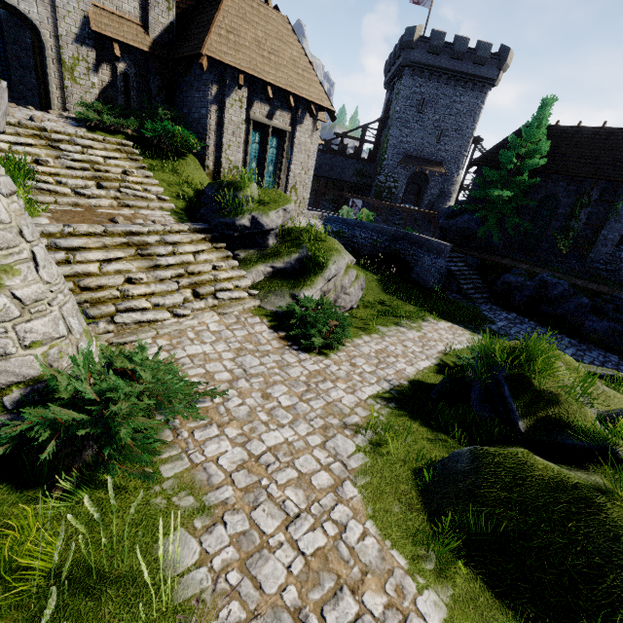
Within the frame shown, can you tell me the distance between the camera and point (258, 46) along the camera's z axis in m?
12.9

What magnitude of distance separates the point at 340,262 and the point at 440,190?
115 feet

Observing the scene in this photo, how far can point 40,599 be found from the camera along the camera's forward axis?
2699mm

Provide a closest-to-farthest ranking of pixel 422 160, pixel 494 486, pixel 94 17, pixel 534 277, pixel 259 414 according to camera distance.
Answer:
pixel 494 486 → pixel 259 414 → pixel 94 17 → pixel 534 277 → pixel 422 160

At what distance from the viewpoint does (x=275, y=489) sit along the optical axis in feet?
13.7

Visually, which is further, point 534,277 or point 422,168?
point 422,168

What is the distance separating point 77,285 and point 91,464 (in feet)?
13.6

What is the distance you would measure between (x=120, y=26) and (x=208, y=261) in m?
10.3

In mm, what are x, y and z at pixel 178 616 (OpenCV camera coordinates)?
(-916, 2105, 2148)

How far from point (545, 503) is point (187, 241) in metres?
9.33

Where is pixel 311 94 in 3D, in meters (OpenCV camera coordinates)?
(-0.02, -10.23, 14.72)

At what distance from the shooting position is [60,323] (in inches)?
159

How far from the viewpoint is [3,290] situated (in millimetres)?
3488

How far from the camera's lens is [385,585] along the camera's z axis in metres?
3.38

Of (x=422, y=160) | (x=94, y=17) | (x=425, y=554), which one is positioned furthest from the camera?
(x=422, y=160)

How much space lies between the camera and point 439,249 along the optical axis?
60.6 feet

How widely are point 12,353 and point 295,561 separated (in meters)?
3.97

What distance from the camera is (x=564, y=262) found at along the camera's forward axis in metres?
21.4

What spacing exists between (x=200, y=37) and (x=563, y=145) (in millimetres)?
23353

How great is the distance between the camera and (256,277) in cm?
965

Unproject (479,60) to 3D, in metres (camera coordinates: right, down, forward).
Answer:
(17.81, -26.58, 33.03)

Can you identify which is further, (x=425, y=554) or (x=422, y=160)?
(x=422, y=160)

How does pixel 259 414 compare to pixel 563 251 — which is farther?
pixel 563 251
